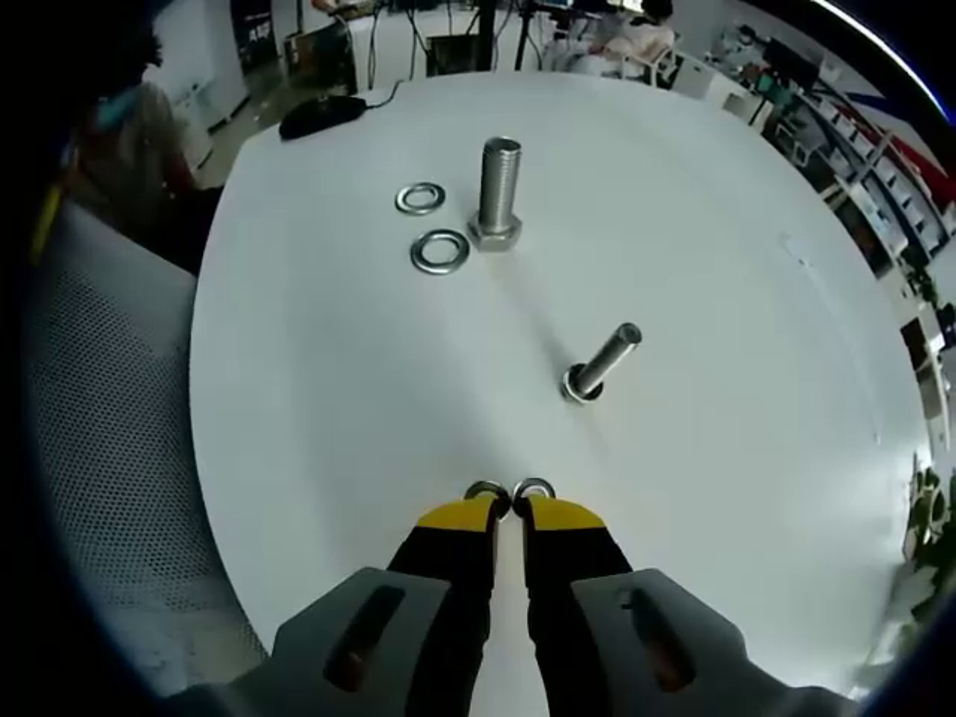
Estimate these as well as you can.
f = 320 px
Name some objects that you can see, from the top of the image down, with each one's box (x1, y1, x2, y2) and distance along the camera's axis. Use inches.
silver metal bolt: [469, 137, 521, 251], 6.8 in
silver metal washer: [394, 182, 447, 215], 8.0 in
silver metal washer: [409, 229, 471, 275], 7.3 in
silver metal bolt: [562, 323, 642, 403], 5.4 in
silver metal washer: [512, 478, 556, 500], 5.2 in
silver metal washer: [465, 481, 511, 523], 5.2 in

